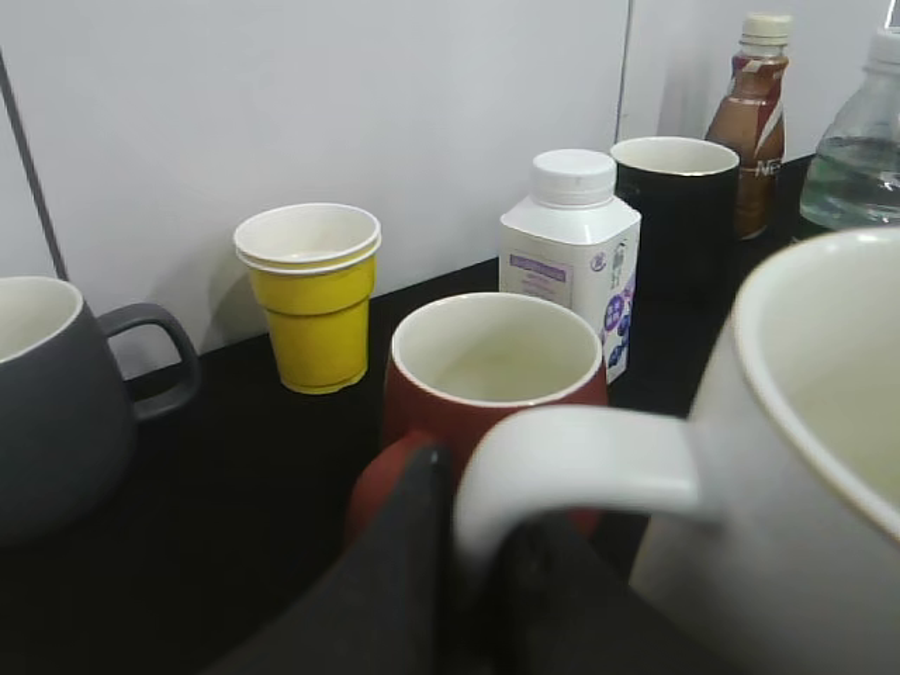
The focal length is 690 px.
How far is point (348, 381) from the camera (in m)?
0.360
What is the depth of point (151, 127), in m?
0.340
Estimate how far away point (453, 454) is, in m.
0.224
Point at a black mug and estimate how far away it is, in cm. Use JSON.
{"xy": [679, 182], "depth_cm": 41.2}
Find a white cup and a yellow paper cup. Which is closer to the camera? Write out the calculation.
White cup: at (769, 554), depth: about 7.0 cm
Yellow paper cup: at (319, 343), depth: about 34.0 cm
Comparison: 7.0 < 34.0
Closer to the camera: white cup
